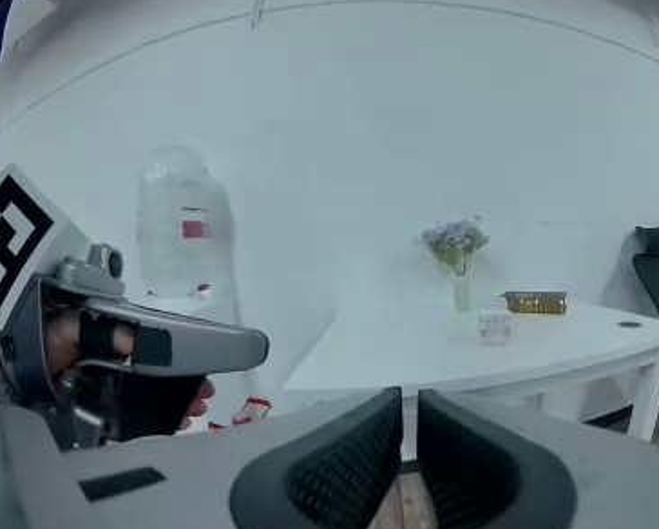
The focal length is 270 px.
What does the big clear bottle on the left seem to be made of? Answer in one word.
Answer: Plastic
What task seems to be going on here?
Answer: Handling items with hand-held grippers
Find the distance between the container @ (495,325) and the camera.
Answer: 19.9 in
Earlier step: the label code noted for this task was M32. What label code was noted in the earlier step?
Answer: M32
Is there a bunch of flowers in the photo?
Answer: Yes, there is.
